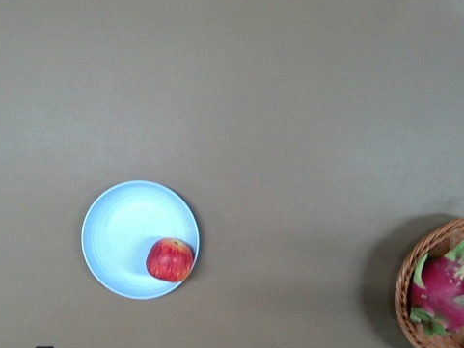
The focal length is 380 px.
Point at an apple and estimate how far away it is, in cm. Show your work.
Location: (170, 260)
Endpoints: (149, 252), (191, 266)
Span in pixels = sqrt((191 - 149)**2 + (266 - 252)**2) = 44 px
Actual span ~ 7.1 cm
Distance from the camera = focal length * actual span / span in pixels = 380 * 7.1 / 44 = 61.3 cm
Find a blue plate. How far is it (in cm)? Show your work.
Location: (138, 212)
Endpoints: (108, 287), (170, 190)
Span in pixels = sqrt((170 - 108)**2 + (287 - 190)**2) = 115 px
Actual span ~ 19.9 cm
Distance from the camera = focal length * actual span / span in pixels = 380 * 19.9 / 115 = 65.8 cm
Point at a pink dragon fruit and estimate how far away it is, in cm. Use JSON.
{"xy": [452, 286], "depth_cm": 52.1}
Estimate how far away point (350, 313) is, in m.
0.645
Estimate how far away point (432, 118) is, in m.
0.597
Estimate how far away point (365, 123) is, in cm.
60.5
